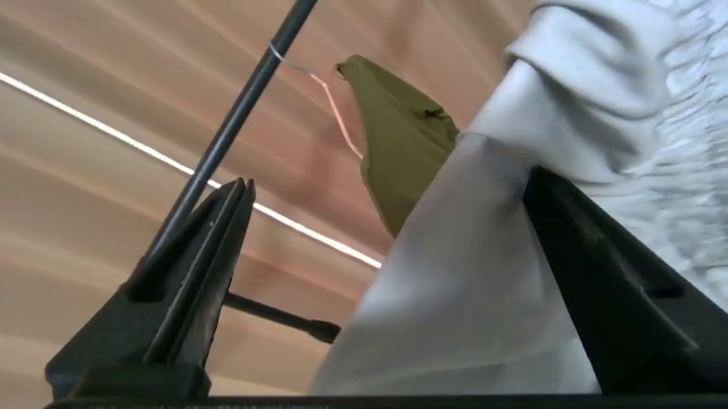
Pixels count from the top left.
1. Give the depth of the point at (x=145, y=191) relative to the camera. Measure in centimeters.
~68.1 cm
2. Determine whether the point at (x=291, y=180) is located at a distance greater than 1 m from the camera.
no
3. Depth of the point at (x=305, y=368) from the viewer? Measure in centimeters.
~100.3 cm
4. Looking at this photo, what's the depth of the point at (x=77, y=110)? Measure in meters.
~0.600 m
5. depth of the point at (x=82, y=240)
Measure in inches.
~25.1 in
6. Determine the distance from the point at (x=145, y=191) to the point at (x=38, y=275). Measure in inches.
~8.5 in
